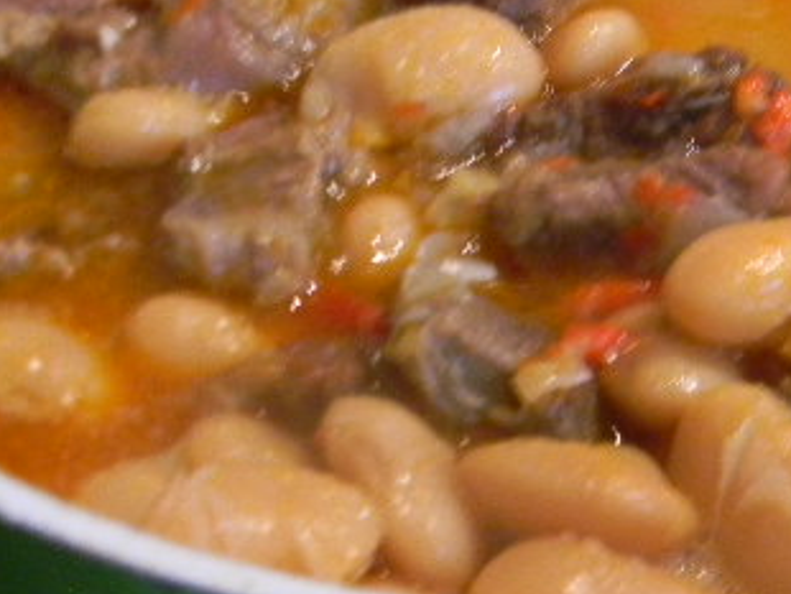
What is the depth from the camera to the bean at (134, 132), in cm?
32.8
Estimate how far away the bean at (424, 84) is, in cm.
29.5
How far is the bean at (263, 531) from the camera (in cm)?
27.2
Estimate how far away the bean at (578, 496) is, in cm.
24.9
